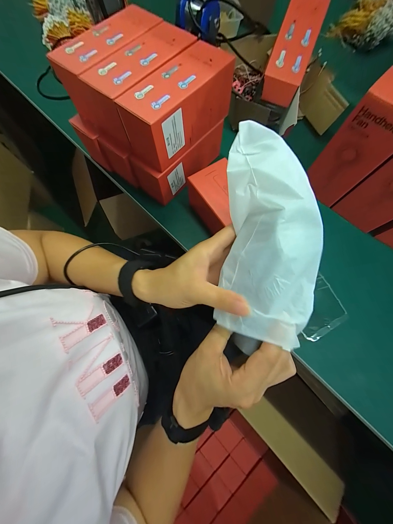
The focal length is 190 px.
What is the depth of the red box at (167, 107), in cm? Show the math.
Endpoints: (130, 147), (234, 58)
Actual size ≈ 22.7 cm
Apparent size = √((234 − 130)² + (147 − 58)²) = 137 px
Distance = focal length × actual size / apparent size = 190 × 22.7 / 137 = 31.5 cm
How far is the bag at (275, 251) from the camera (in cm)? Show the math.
Endpoints: (268, 128), (246, 354)
Actual size ≈ 22.3 cm
Apparent size = √((268 − 246)² + (354 − 128)²) = 227 px
Distance = focal length × actual size / apparent size = 190 × 22.3 / 227 = 18.7 cm
